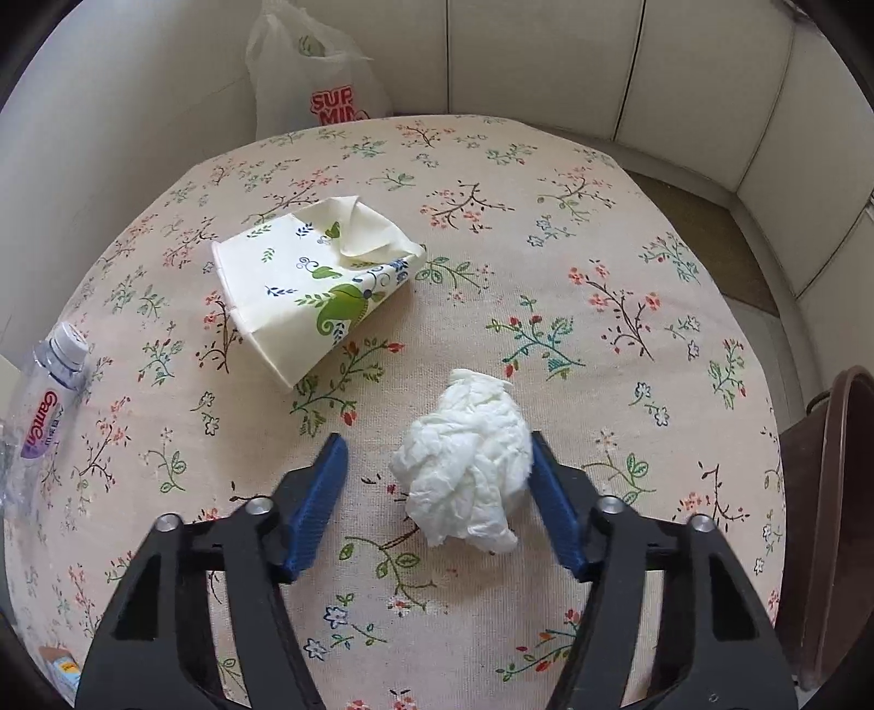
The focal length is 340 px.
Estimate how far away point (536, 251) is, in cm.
16.9
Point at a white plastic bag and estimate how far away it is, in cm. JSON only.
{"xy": [310, 81], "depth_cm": 44.1}
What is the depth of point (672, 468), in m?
0.112
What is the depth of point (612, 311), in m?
0.149
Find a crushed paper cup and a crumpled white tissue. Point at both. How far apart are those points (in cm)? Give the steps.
Crushed paper cup: at (310, 294), depth ≈ 11.2 cm
Crumpled white tissue: at (465, 465), depth ≈ 8.9 cm
Gap across the image ≈ 7.4 cm
Depth gap = 11.2 − 8.9 = 2.3 cm
Straight-line distance = √(gap across the image² + depth gap²) = √(7.4² + 2.3²) = 7.7 cm
